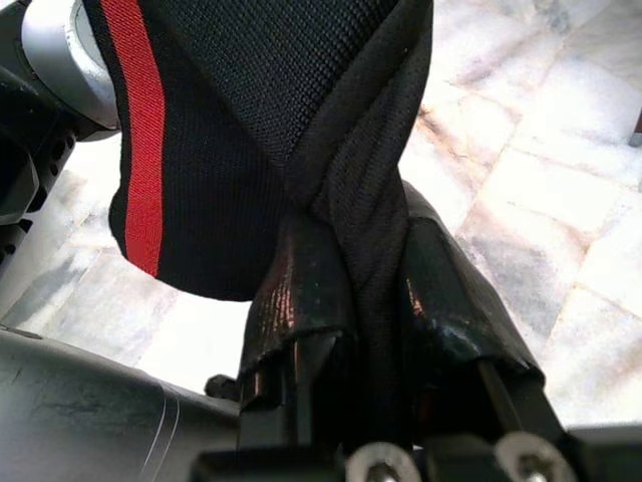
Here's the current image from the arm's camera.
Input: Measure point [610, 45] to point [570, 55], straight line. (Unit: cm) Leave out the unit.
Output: 8.0
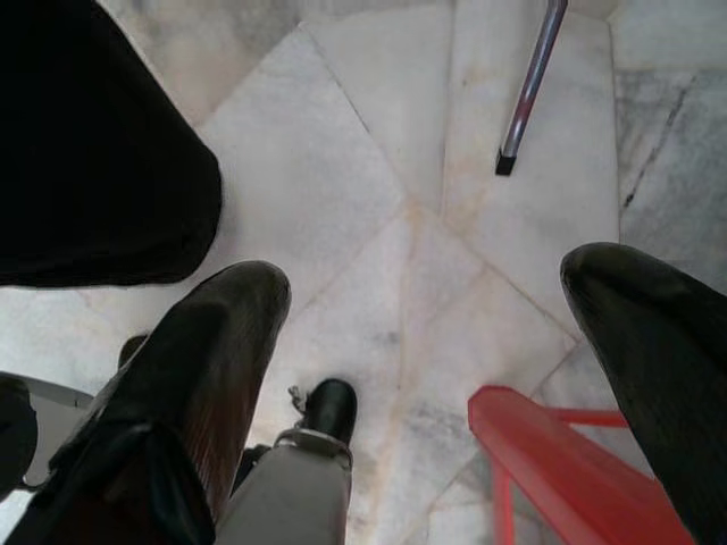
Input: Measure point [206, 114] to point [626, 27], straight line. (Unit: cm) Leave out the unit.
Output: 61.3
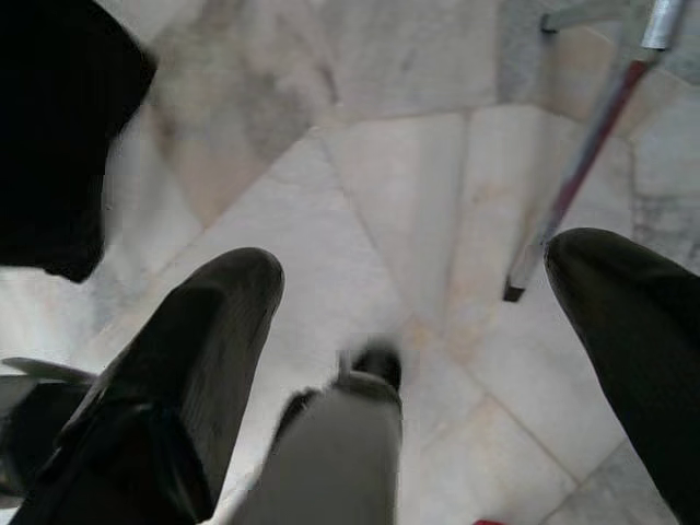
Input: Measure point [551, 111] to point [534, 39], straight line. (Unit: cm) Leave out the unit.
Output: 10.3
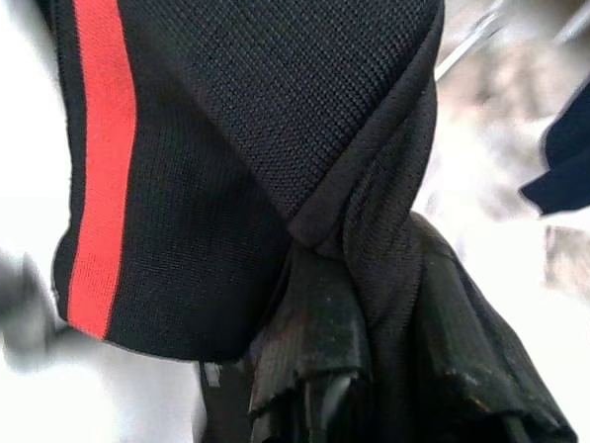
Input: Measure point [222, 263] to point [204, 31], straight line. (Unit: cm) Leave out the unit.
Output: 5.1
